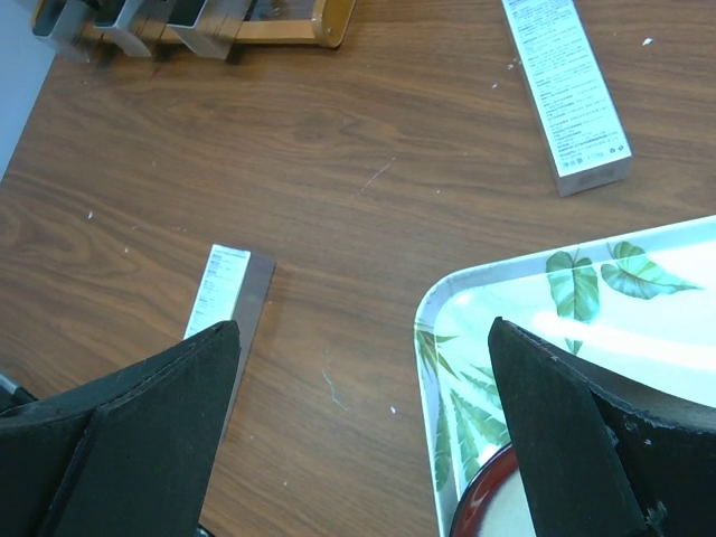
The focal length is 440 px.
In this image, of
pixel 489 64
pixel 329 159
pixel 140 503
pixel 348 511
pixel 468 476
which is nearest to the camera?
pixel 140 503

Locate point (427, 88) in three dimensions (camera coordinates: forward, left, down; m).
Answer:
(0.378, -0.053, -0.161)

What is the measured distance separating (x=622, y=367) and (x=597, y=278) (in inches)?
2.33

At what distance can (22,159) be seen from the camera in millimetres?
611

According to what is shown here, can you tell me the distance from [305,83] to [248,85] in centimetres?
7.3

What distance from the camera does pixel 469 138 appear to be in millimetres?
354

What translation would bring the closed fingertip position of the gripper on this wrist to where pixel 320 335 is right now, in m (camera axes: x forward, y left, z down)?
(0.220, 0.037, 0.032)

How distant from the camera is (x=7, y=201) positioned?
23.81 inches

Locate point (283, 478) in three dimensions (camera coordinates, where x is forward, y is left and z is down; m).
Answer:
(0.357, 0.068, 0.165)

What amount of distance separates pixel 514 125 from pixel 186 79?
0.38 m

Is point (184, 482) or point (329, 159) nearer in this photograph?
point (184, 482)

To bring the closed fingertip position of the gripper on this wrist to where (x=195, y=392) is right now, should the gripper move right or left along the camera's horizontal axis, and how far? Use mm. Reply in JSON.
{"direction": "left", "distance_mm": 42}

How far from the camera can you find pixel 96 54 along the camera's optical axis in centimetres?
55.9

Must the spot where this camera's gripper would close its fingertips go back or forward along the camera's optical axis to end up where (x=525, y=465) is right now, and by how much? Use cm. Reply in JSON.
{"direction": "back", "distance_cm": 3.4}

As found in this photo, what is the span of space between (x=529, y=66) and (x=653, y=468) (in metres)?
0.31

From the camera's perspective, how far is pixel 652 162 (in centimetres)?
29.7

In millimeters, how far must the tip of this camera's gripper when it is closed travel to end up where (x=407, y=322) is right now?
197

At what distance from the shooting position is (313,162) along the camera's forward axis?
1.345 ft

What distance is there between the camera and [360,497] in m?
0.33

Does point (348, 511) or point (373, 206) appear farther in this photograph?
point (373, 206)

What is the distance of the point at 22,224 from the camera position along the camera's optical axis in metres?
0.58

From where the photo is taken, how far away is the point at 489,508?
0.28 metres

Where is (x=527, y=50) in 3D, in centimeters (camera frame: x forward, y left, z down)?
(30.9, -11.4, -15.9)

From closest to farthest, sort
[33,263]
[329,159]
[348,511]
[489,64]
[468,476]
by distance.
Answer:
[468,476], [348,511], [489,64], [329,159], [33,263]

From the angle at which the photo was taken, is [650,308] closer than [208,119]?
Yes

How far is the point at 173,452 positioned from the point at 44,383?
517 mm

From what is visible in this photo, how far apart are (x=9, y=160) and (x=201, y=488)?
0.73 metres
